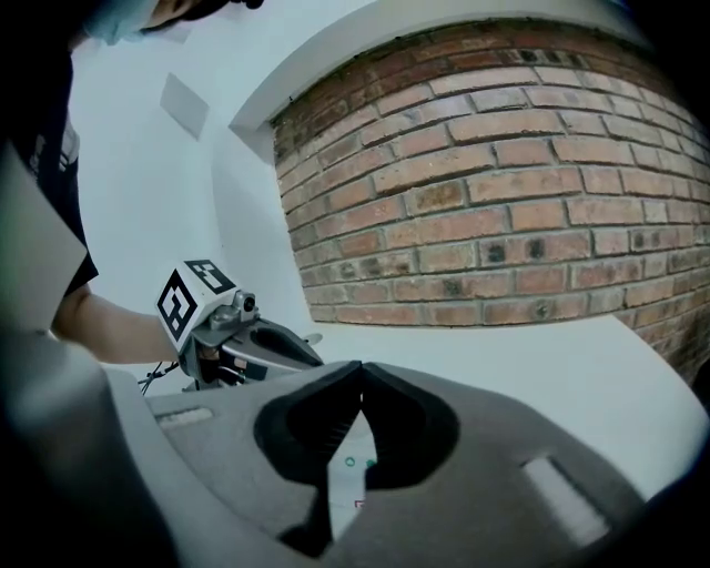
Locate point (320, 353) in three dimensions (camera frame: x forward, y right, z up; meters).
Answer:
(0.363, -0.087, -0.164)

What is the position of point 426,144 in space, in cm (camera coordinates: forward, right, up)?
(26.1, 13.3, 26.7)

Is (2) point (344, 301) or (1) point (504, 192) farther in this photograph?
(2) point (344, 301)

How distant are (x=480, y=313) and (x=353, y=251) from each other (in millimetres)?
314

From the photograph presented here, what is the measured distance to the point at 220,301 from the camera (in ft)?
0.473

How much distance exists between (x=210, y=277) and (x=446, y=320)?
0.407 meters

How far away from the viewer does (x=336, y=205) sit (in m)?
0.391

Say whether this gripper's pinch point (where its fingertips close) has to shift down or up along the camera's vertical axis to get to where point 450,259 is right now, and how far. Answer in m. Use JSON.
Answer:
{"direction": "up", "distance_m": 0.097}

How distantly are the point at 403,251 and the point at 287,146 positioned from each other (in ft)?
1.563

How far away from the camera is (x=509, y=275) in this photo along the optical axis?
0.252 metres

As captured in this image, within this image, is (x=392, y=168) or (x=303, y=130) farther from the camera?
(x=303, y=130)

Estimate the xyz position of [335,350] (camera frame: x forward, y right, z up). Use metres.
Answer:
(0.368, -0.051, -0.157)

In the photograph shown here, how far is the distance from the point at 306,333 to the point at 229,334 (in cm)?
34.8

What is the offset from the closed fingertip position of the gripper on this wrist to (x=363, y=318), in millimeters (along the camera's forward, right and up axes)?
(335, 21, -46)

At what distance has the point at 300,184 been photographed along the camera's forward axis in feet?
1.408

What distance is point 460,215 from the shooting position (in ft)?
0.891

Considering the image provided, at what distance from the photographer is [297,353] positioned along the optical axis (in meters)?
0.184

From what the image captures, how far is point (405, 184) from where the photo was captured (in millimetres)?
304

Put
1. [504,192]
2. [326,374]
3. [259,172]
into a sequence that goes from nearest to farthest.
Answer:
[326,374]
[504,192]
[259,172]

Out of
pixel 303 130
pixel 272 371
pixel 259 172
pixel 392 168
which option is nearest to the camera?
pixel 272 371

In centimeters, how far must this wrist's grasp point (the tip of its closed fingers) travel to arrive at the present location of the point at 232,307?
15.0

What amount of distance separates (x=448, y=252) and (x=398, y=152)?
22.8 cm

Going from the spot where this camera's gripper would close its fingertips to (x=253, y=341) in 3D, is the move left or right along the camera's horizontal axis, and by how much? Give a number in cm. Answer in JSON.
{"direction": "left", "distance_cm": 10.3}

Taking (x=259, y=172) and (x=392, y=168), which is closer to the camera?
(x=392, y=168)

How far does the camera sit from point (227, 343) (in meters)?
0.132

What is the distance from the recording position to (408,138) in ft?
0.891

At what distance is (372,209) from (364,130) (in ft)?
0.623
